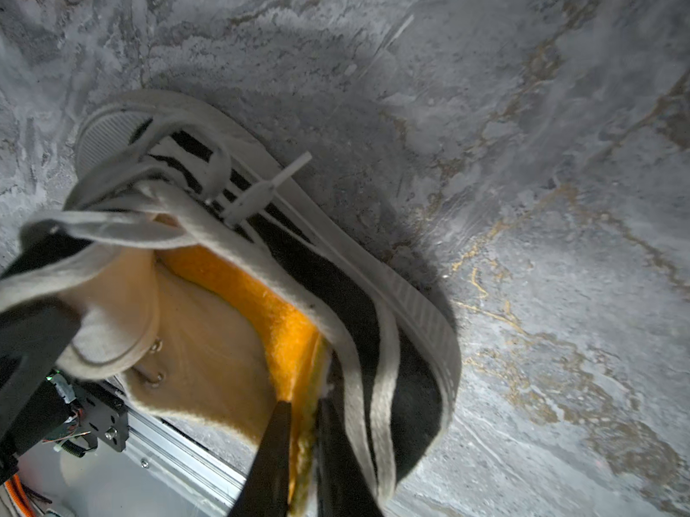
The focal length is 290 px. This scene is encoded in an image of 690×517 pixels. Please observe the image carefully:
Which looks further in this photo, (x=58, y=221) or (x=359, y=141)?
(x=359, y=141)

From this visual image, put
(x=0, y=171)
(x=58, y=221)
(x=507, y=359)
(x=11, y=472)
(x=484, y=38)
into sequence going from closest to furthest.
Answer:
(x=58, y=221)
(x=484, y=38)
(x=507, y=359)
(x=0, y=171)
(x=11, y=472)

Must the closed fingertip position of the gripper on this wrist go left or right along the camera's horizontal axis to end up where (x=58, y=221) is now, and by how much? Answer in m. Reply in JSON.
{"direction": "left", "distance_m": 0.081}

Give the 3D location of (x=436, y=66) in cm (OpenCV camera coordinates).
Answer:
(3.8, -7.6, 12.8)

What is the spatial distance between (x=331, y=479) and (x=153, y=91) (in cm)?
20.0

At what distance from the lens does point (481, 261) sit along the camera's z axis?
14.9 centimetres

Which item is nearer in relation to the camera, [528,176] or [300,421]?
[300,421]

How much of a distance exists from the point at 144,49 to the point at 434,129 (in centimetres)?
17.0

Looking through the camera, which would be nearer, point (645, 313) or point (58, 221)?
point (58, 221)

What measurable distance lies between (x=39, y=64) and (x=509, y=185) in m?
0.30

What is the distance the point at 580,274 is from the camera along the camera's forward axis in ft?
0.47

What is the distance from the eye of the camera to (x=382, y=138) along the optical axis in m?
0.14

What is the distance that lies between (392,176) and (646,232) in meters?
0.10

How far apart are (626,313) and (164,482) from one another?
41.8cm

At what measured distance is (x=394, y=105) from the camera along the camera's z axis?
13.6cm

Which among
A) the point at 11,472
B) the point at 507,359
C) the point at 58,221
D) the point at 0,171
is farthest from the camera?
the point at 11,472

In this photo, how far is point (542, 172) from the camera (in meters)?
0.13

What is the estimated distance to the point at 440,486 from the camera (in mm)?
199

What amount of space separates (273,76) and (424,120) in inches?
3.07

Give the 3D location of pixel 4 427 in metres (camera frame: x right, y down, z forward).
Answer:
(-0.112, 0.053, 0.082)

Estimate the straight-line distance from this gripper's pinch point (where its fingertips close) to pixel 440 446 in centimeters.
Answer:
13.1

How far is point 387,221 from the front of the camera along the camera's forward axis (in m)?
0.15

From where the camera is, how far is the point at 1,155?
21.2 centimetres

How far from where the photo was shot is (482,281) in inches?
6.00

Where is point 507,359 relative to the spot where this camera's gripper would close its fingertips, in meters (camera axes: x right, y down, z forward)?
(0.094, -0.001, 0.067)

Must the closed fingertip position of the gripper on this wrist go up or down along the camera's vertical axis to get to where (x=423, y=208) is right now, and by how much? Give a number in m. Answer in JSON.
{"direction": "up", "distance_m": 0.072}

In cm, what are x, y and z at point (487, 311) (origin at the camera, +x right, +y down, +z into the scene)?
(6.9, 2.4, 15.6)
